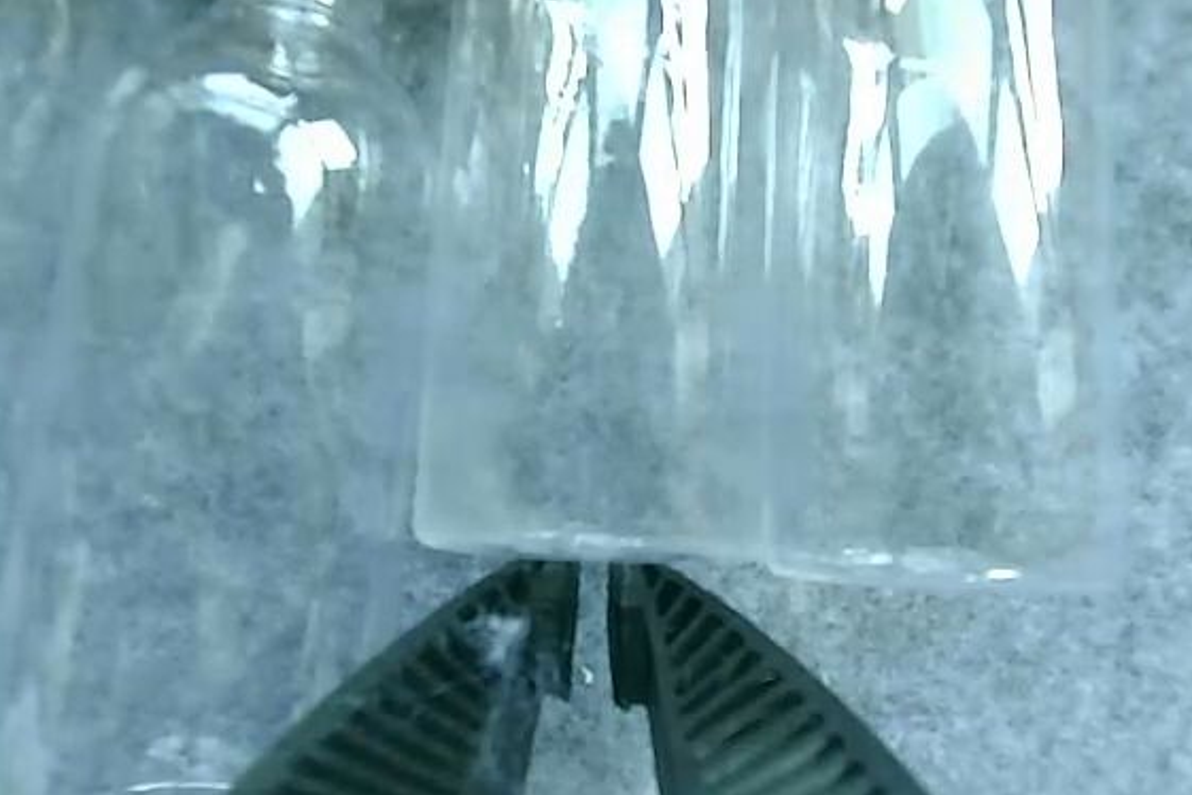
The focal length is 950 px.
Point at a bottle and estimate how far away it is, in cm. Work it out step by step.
Position in the image: (215, 487)
Edge pixels: (44, 379), (410, 454)
Span in the image = √((410 − 44)² + (454 − 379)²) = 374 px
True span ≈ 5.1 cm
Distance = focal length × true span ÷ span in the image = 950 × 5.1 ÷ 374 = 13.0 cm
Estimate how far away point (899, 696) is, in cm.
13.4
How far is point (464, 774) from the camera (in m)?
0.088
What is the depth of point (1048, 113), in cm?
14.7
